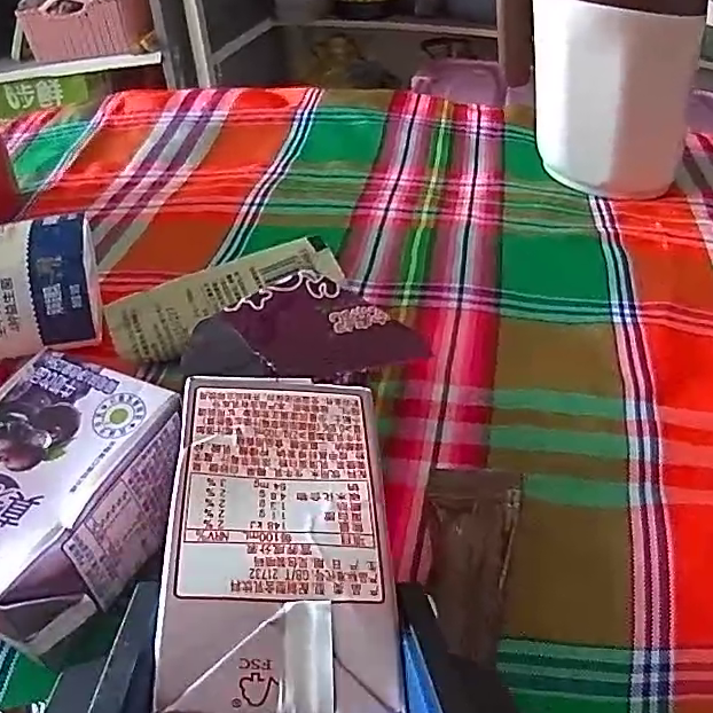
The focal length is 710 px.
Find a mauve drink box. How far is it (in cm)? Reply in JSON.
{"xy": [280, 687], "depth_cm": 9.7}
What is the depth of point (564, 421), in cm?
19.5
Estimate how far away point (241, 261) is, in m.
0.237
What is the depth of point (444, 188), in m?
0.309
